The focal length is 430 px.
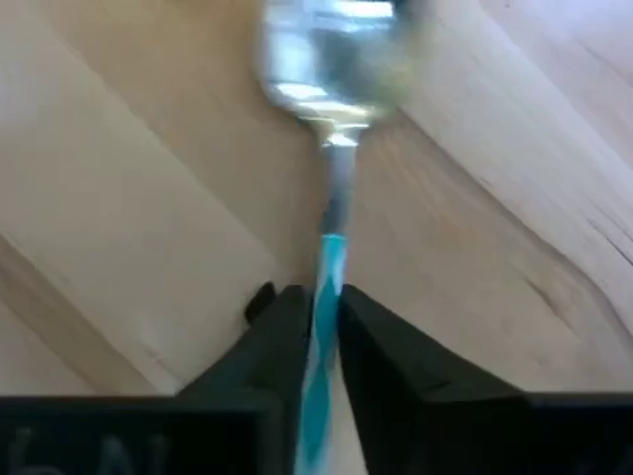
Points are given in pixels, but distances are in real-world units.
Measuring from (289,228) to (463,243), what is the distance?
42 mm

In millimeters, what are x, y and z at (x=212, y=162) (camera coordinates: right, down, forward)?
(-24, -17, 97)

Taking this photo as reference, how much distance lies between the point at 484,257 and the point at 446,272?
10 mm

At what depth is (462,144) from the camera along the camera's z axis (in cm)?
10.5

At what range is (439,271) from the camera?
0.342ft

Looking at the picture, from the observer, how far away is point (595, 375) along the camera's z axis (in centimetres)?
11.0

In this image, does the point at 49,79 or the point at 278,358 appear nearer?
the point at 278,358

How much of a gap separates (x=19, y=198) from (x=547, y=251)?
0.408ft

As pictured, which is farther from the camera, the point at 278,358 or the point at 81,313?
the point at 81,313

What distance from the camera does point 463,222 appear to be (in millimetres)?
105

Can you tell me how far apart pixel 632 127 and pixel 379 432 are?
0.097 metres

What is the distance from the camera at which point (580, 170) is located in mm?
109

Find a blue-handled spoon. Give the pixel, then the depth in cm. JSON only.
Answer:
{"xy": [336, 198], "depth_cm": 9.6}

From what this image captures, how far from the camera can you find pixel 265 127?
9.8cm

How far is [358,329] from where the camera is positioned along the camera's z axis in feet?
0.283

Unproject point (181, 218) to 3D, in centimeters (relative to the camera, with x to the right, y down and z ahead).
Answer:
(-3.1, -0.4, 9.6)

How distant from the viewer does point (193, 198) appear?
3.79 inches
